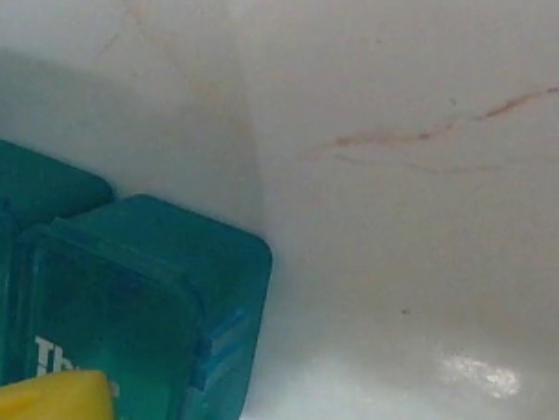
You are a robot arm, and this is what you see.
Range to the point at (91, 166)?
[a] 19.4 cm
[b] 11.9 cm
b
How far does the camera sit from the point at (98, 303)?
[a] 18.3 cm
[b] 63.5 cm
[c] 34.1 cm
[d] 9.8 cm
d
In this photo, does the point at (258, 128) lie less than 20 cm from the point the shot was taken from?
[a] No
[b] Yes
b
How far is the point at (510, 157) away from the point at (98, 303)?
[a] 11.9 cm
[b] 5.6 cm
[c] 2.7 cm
b
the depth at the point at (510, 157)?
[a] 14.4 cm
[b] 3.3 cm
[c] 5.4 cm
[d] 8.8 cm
d
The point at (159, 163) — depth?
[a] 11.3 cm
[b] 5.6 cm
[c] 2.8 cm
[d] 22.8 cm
a
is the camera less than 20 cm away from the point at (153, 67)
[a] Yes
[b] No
a
